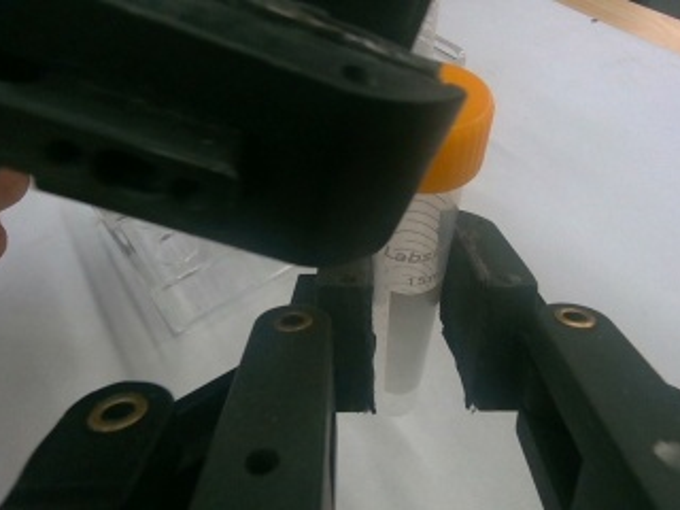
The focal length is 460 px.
| the surface at [511, 86] depth (from camera) | 301 millimeters. |
| how much farther the surface at [625, 270] is than the surface at [177, 126] | 162 millimeters. |
| measured depth of the surface at [585, 332] | 67 millimeters. |
